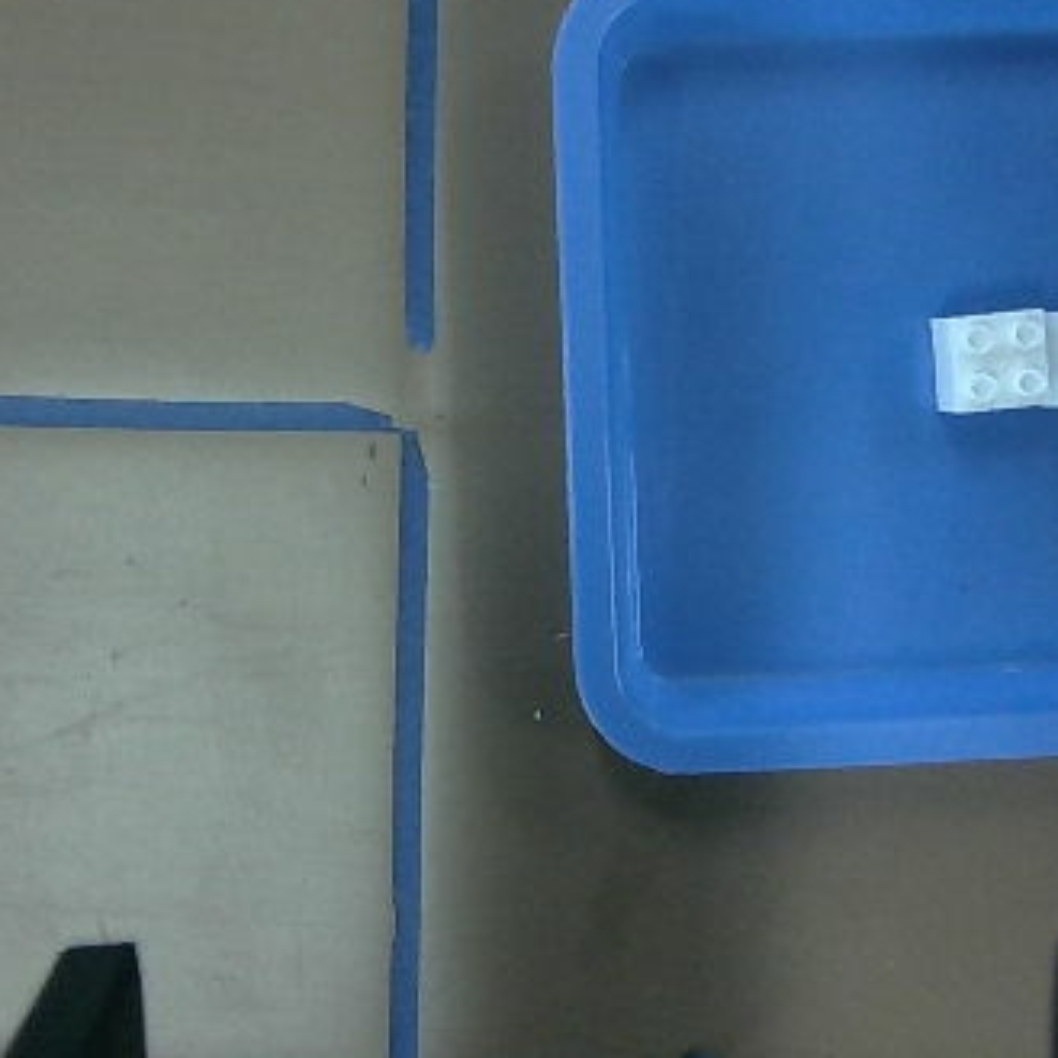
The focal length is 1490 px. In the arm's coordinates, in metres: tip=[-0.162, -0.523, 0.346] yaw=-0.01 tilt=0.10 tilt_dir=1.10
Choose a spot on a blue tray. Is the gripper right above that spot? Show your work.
Blue tray: at (837, 143)
Spot straight below the gripper: (491, 563)
Offset right in the picture ≈ 0.121 m
Offset up in the picture ≈ 0.141 m
Picture right, in the arm's axes = (cos(yaw), sin(yaw)) = (cos(-0.01), sin(-0.01)) = (1.000, -0.010)
Picture up, in the arm's axes = (-sin(yaw), cos(yaw)) = (0.010, 1.000)
Move = offset right × picture right + offset up × picture up = 0.121 × (1.000, -0.010) + 0.141 × (0.010, 1.000) = (0.122, 0.140) m
New position = tip + move = (-0.162, -0.523) + (0.122, 0.140) = (-0.040, -0.383) m
Length of the move = √(0.122² + 0.140²) = 0.186 m
Lined up (within 0.02 m)? 0.186 ≥ 0.02, so no
